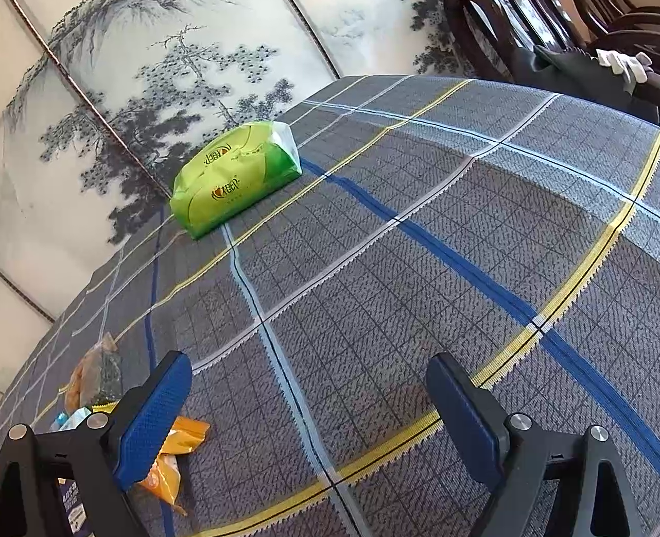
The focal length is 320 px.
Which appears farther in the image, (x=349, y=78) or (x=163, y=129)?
(x=163, y=129)

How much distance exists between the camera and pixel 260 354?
0.567 feet

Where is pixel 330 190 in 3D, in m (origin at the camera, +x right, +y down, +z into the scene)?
(0.001, -0.064, 0.254)

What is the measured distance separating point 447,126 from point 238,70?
53.7cm

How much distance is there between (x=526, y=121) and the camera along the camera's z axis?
195mm

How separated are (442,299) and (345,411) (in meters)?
0.068

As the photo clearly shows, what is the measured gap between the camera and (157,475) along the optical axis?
117 millimetres

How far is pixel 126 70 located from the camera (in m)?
0.443

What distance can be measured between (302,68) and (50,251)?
74.6cm

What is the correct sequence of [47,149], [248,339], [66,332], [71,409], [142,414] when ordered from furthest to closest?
[47,149]
[66,332]
[71,409]
[248,339]
[142,414]

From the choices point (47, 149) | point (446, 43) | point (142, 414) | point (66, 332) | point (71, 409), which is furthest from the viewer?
point (446, 43)

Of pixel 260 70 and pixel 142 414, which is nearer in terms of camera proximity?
pixel 142 414

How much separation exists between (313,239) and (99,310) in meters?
0.344

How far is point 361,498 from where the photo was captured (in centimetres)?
9.9

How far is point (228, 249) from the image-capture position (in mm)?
271

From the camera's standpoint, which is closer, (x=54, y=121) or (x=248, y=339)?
(x=248, y=339)

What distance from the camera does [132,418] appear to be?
65mm

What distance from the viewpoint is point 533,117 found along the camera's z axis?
194 millimetres

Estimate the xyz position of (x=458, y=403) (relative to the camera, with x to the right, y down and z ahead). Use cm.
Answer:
(3.8, 3.9, 8.2)

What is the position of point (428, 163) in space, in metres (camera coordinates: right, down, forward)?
(0.072, -0.076, 0.215)

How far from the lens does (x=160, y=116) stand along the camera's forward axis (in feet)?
1.735

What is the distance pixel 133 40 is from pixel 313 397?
700mm

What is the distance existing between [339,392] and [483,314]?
0.073m
